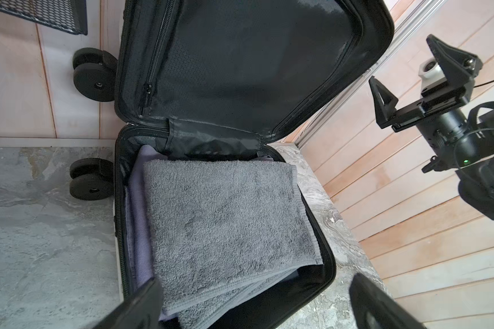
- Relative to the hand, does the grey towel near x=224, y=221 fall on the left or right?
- Left
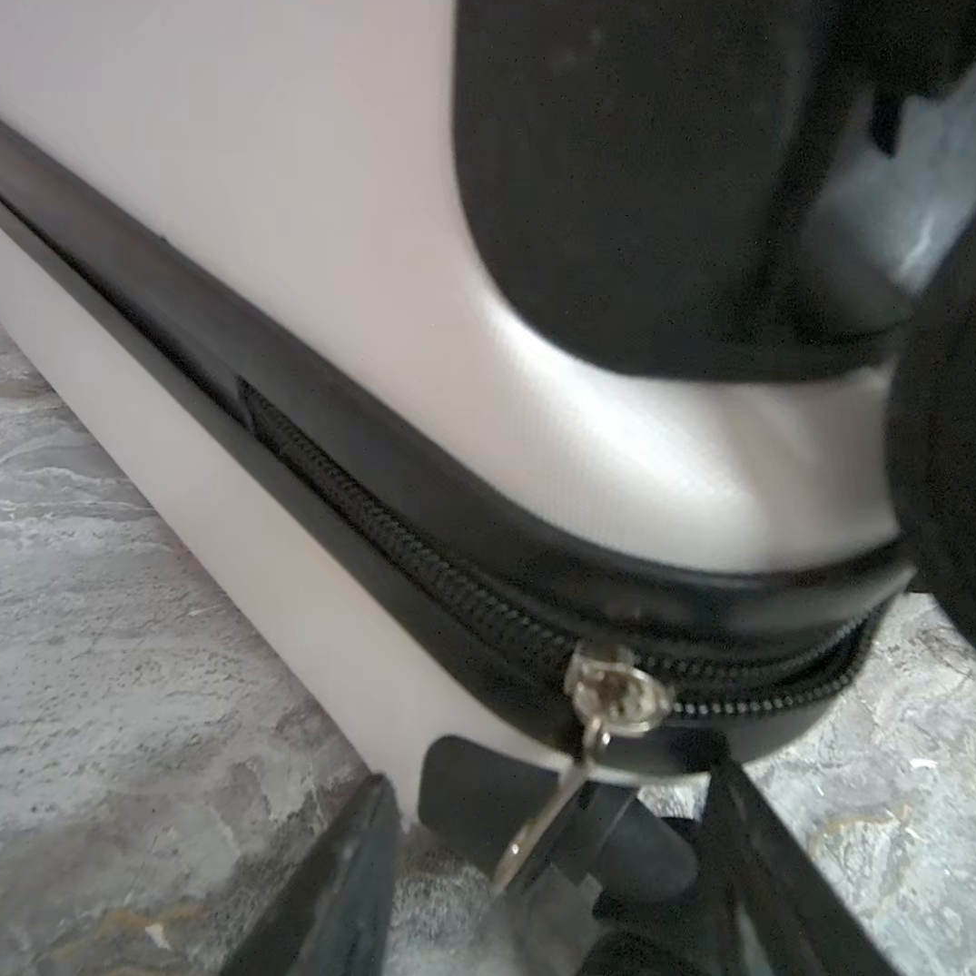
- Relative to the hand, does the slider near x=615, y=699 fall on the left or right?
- Right
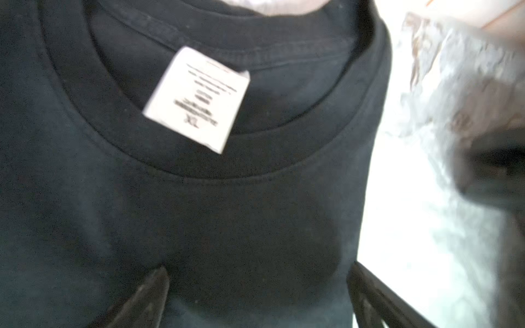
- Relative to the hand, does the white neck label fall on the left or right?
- Left
